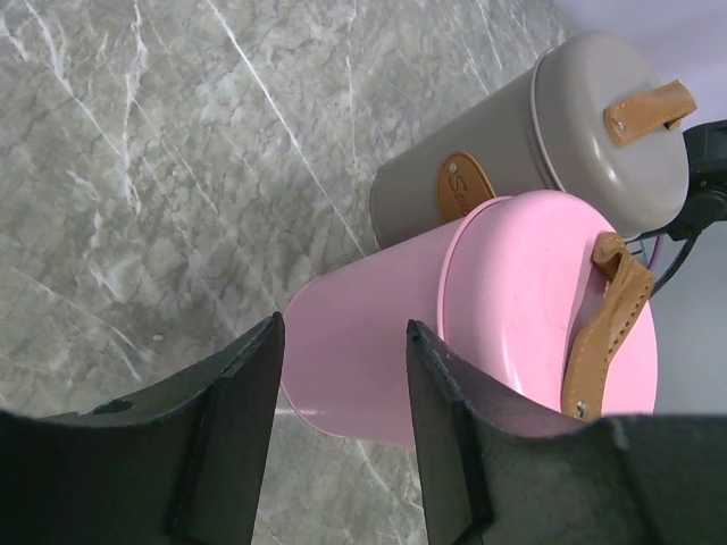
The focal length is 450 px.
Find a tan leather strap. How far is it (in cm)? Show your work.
Pixel: (662, 107)
Endpoints: (643, 93), (655, 128)
Span in the image = √((655 - 643)² + (128 - 93)²) = 37 px
Physical span ≈ 1.7 cm
Distance = focal length · physical span / span in the image = 450 · 1.7 / 37 = 20.7 cm
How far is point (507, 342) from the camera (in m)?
0.134
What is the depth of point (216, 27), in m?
0.282
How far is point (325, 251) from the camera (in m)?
0.294
